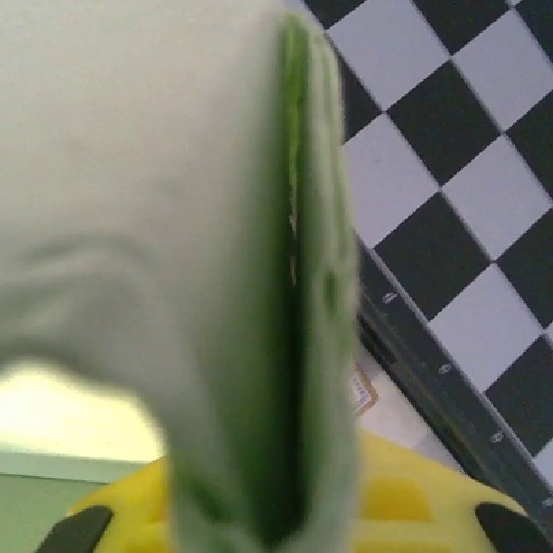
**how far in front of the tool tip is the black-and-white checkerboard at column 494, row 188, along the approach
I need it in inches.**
5.9 inches forward.

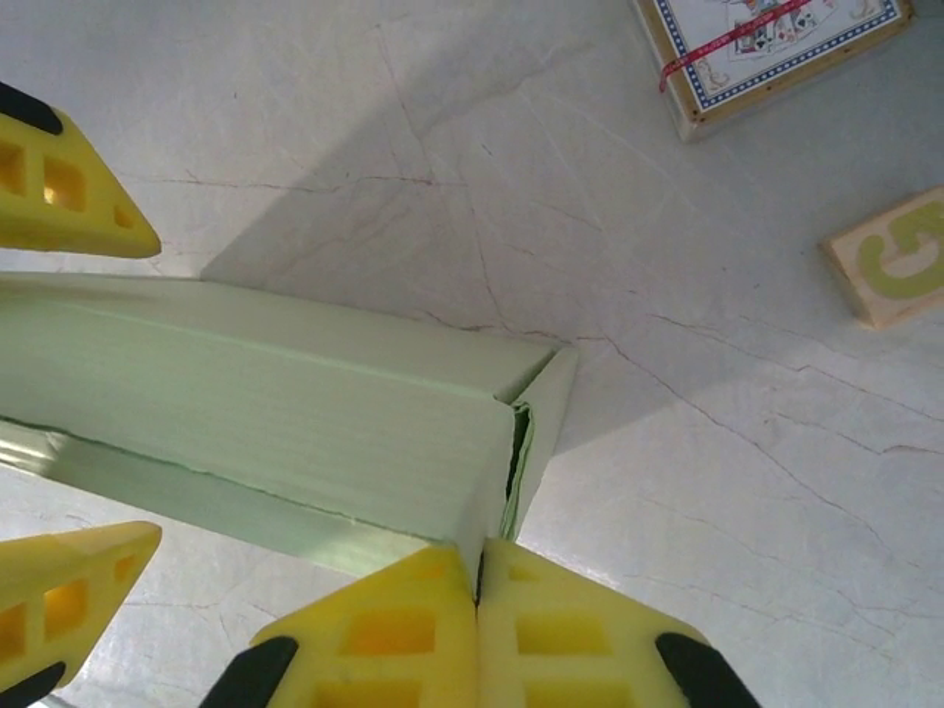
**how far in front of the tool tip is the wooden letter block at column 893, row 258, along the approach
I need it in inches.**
3.5 inches forward.

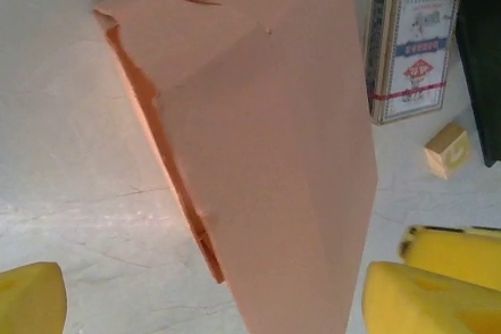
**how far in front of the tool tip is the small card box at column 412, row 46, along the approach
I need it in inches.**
7.5 inches forward.

